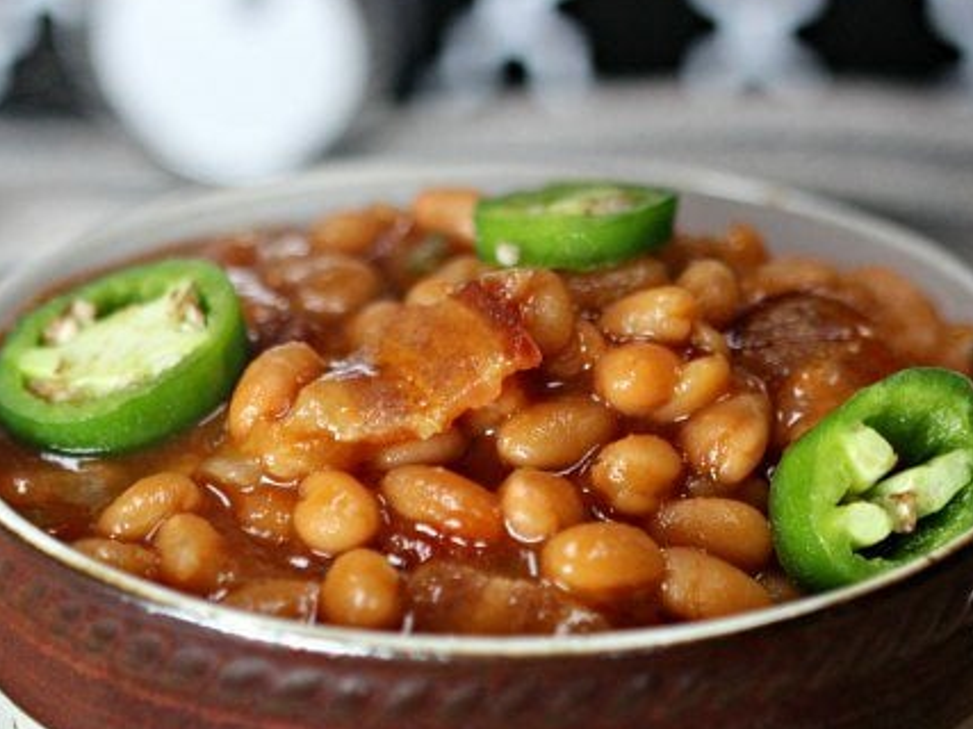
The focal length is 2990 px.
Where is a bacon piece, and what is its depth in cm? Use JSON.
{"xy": [422, 370], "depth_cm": 30.4}
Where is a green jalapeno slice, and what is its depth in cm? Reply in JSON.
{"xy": [121, 358], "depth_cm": 32.4}
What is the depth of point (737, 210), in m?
0.364
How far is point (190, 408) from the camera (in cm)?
31.5
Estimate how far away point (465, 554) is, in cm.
29.2
